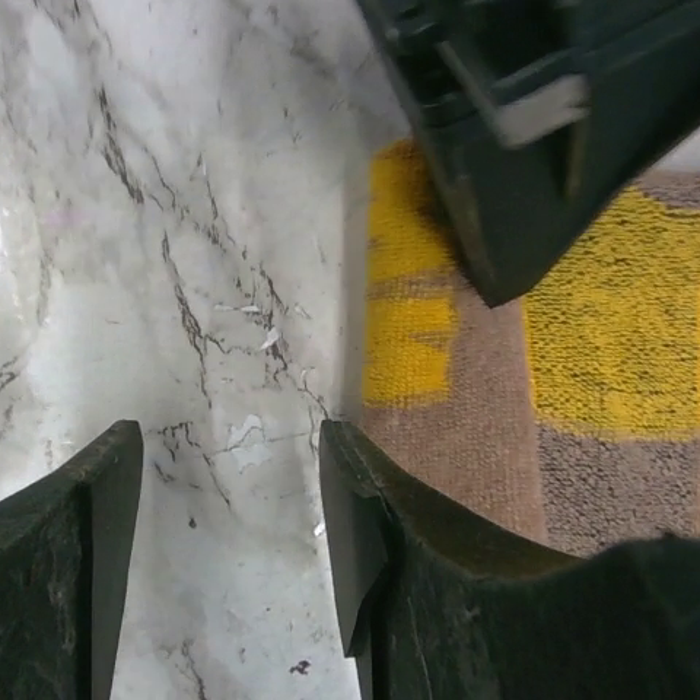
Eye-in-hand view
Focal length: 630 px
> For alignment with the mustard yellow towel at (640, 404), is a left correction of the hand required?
no
